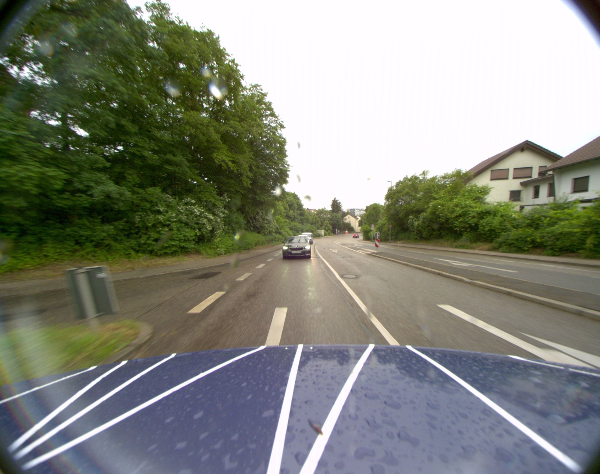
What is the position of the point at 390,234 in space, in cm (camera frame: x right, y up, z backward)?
(1534, 79, -3629)

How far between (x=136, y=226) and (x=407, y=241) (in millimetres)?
30109

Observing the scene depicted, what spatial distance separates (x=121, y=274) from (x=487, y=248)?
77.6 feet

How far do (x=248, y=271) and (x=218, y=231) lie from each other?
20.0 feet

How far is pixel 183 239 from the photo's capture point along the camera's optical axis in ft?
40.5

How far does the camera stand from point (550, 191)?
24274mm

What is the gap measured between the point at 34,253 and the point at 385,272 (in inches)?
547

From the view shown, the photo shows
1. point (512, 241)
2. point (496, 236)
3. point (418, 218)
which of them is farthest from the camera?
point (418, 218)

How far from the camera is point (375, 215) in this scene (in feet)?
196

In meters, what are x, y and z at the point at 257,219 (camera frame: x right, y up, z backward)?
(-5.12, 2.36, -24.51)

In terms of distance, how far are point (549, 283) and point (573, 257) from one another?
846 centimetres

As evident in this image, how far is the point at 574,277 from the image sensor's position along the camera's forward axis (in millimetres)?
7394

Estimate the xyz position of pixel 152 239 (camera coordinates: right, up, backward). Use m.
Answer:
(-7.77, 0.01, -11.03)

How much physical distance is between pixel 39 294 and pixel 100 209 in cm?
556

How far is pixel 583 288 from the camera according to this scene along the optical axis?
5802mm

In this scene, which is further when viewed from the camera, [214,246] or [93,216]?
[214,246]

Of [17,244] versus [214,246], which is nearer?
[17,244]

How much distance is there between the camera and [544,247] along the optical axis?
12681mm

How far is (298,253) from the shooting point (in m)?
12.8

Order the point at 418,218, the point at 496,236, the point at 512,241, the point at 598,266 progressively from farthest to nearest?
the point at 418,218
the point at 496,236
the point at 512,241
the point at 598,266

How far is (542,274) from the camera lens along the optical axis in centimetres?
797

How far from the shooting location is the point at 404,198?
29.3 meters

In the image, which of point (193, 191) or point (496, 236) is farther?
point (496, 236)
